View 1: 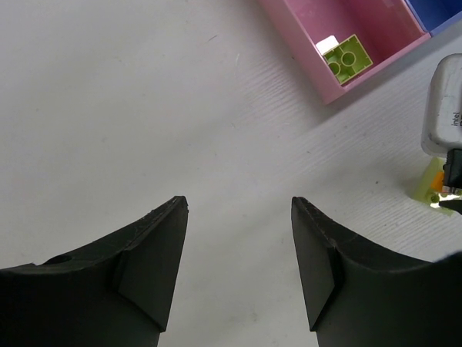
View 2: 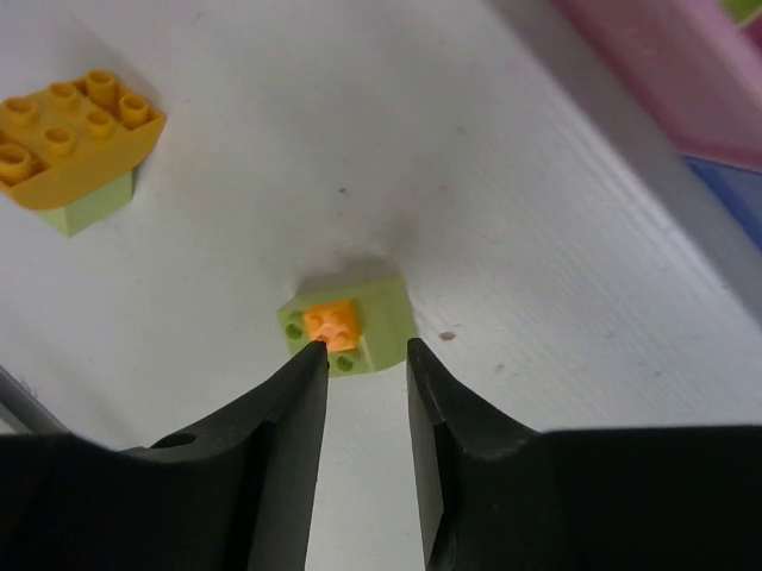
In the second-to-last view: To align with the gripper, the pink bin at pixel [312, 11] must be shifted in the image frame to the left.
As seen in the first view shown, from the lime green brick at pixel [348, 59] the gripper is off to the left.
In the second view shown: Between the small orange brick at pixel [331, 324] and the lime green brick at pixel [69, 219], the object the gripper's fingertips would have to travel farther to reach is the lime green brick.
